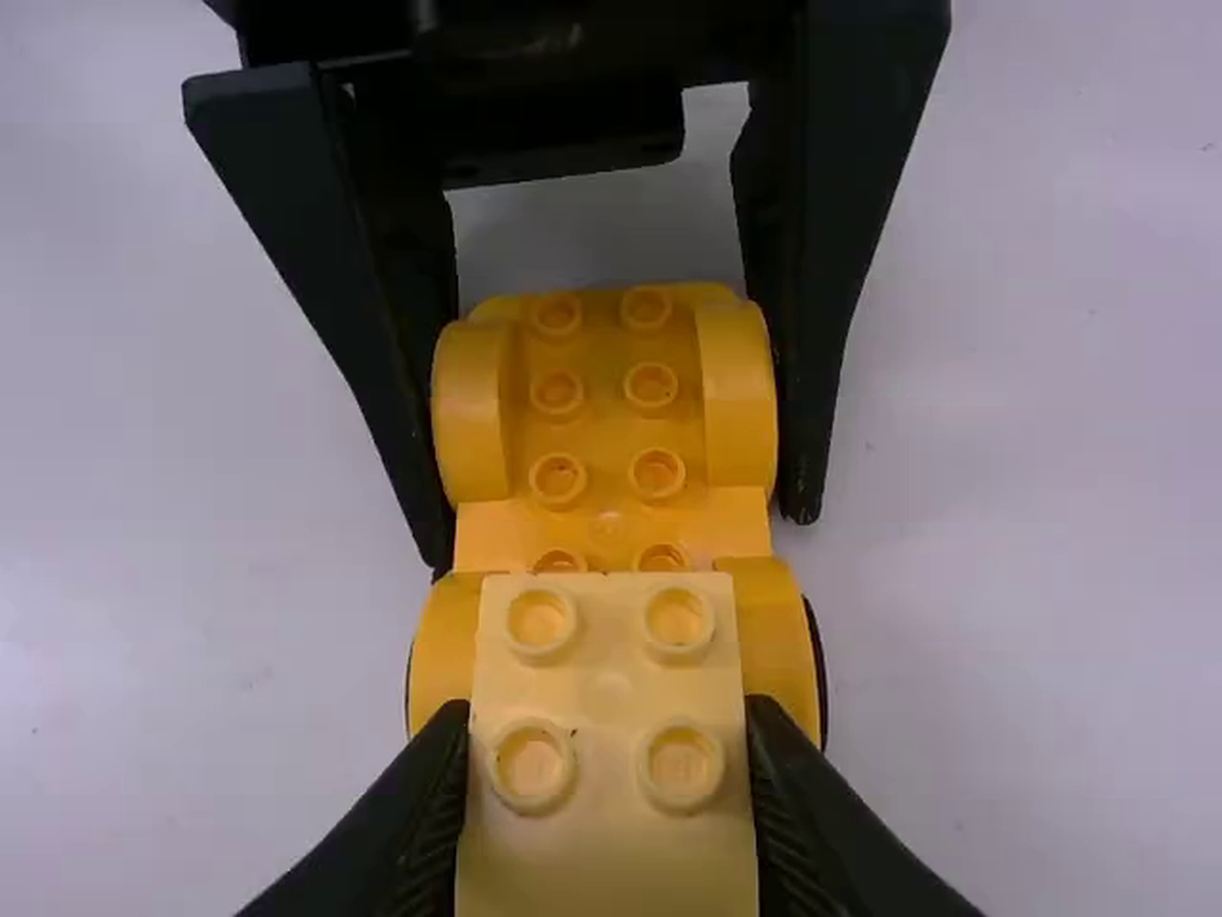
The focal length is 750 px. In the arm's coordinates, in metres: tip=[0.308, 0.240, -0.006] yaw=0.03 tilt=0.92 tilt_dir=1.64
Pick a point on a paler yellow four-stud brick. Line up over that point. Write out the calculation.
Paler yellow four-stud brick: at (608, 736)
Going straight down, the gripper lands at: (618, 742)
Offset right in the image ≈ -0.001 m
Offset up in the image ≈ 0.000 m
Image right, in the arm's axes = (cos(yaw), sin(yaw)) = (cos(0.03), sin(0.03)) = (1.000, 0.030)
Image up, in the arm's axes = (-sin(yaw), cos(yaw)) = (-0.030, 1.000)
Move = offset right × image right + offset up × image up = -0.001 × (1.000, 0.030) + 0.000 × (-0.030, 1.000) = (-0.001, 0.000) m
Target = tip + move = (0.308, 0.240) + (-0.001, 0.000) = (0.307, 0.240) m
Distance to move = √((-0.001)² + 0.000²) = 0.001 m
Lined up already (within 0.02 m)? 0.001 < 0.02, so yes
